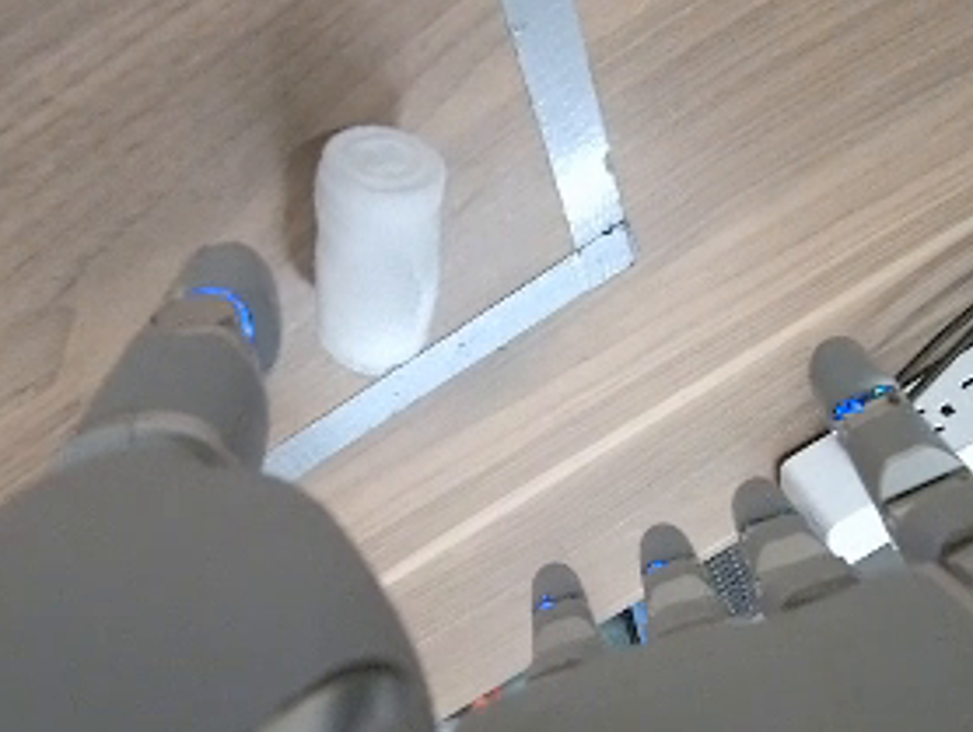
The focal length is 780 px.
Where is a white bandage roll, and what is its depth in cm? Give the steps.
Pixel: (383, 176)
Opposite edges: (316, 250), (439, 250)
Span in the image = 439 - 316 = 123 px
Real span ≈ 3.1 cm
Depth = focal length × real span / span in the image = 780 × 3.1 / 123 = 19.7 cm
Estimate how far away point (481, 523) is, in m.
0.355
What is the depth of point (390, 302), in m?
0.202
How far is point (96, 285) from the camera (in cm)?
20.3
